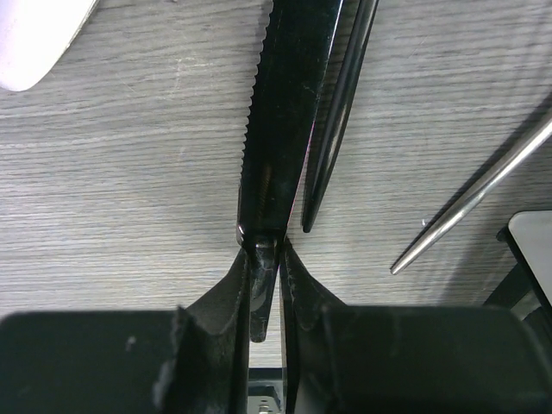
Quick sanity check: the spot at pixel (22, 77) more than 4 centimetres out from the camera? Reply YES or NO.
YES
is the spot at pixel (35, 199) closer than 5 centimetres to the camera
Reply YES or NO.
NO
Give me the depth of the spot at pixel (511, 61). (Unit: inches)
I'd estimate 3.3 inches.
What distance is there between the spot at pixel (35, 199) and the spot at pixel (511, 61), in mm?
About 159 millimetres, straight-line.
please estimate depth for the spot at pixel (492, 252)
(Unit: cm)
About 14.5 centimetres from the camera.
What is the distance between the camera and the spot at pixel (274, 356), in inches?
About 9.6 inches from the camera.
